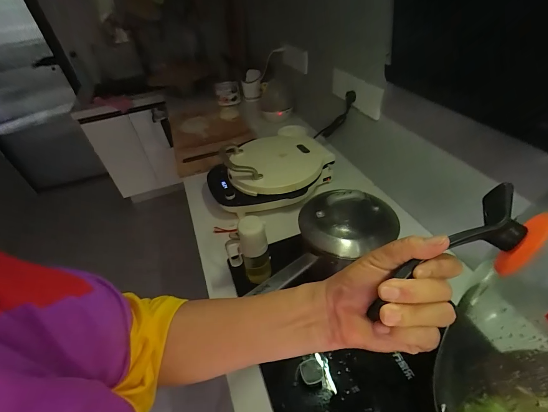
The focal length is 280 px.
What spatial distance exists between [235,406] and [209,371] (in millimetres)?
277

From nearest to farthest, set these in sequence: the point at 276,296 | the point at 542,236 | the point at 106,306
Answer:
the point at 542,236 → the point at 106,306 → the point at 276,296

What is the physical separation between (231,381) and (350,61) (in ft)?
3.466

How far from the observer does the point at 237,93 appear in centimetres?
133.2

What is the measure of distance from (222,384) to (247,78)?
1.353 metres

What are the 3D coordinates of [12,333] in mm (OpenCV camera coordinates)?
(-155, 75, 163)

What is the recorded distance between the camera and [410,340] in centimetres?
20.1

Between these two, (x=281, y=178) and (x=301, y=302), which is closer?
(x=301, y=302)

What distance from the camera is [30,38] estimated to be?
1907 millimetres

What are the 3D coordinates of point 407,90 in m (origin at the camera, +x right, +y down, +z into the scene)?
(0.342, -0.297, 0.707)

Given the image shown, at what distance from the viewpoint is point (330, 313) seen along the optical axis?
0.244m

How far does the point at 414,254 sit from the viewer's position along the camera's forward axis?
216 mm

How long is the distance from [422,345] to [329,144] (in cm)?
90.6

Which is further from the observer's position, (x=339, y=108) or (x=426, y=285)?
(x=339, y=108)

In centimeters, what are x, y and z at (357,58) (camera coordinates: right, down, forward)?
(29.1, -51.1, 95.5)

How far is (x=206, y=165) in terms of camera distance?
103.3cm

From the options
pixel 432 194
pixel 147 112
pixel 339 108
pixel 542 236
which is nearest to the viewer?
pixel 542 236

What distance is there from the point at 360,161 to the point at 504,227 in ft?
2.210

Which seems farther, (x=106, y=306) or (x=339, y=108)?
(x=339, y=108)

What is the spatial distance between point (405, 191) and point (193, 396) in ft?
3.730

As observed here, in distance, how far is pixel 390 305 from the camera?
202 mm

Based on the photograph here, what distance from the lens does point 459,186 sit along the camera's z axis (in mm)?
584

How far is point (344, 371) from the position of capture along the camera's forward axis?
51.0 cm
